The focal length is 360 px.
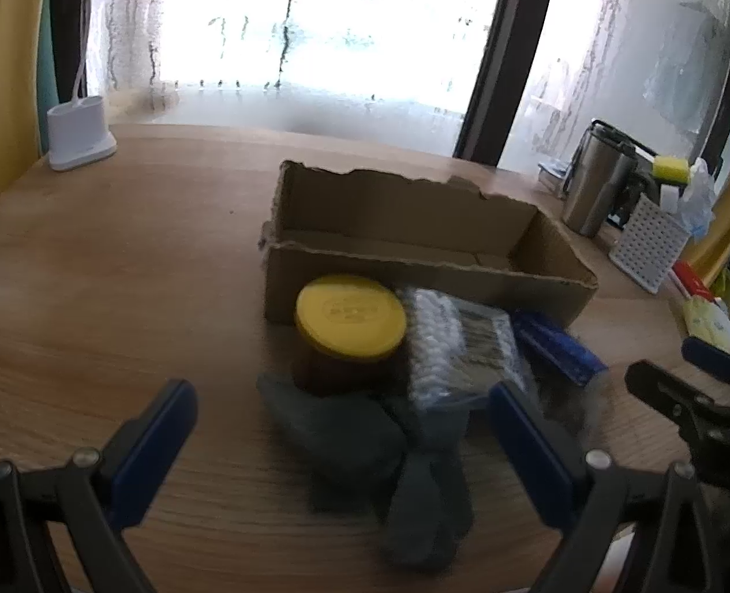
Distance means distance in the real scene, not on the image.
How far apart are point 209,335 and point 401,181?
0.203 metres

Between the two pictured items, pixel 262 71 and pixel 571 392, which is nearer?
pixel 571 392

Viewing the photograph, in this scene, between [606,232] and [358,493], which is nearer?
[358,493]

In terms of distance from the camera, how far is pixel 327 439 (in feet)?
0.514

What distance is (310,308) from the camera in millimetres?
180

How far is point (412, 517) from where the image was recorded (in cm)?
14.6

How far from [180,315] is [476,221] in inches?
10.91

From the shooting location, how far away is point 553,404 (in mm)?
214

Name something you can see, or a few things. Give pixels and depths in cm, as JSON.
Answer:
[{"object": "yellow-lidded jar", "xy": [351, 325], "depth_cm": 17.8}]

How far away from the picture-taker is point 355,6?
0.434 m

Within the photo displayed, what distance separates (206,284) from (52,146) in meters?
0.369

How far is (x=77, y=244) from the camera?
24.1 cm

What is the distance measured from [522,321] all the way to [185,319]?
0.234m

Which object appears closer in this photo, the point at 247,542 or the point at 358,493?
the point at 247,542

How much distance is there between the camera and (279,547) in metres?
0.139

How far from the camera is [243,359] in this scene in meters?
0.213

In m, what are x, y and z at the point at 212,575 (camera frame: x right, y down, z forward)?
(-0.069, 0.134, 0.118)

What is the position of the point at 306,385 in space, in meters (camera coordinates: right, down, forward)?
(-0.033, 0.050, 0.195)
